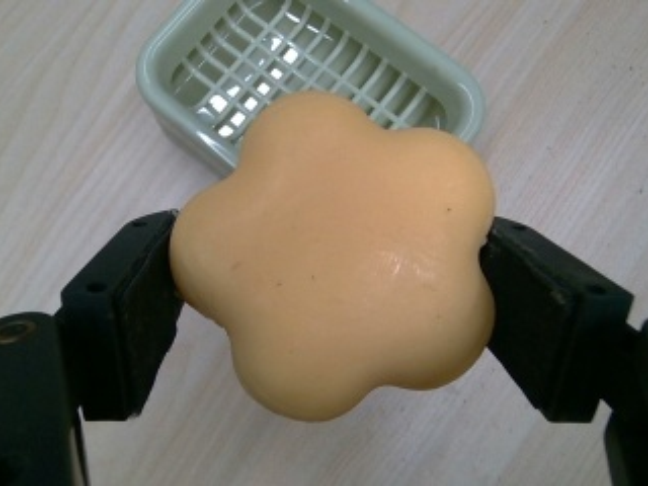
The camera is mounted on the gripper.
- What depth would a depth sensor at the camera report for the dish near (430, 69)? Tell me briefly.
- Looks like 17.5 cm.
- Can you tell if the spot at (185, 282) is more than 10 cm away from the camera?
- No
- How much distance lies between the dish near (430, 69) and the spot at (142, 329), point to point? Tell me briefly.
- About 14.9 cm, straight-line.
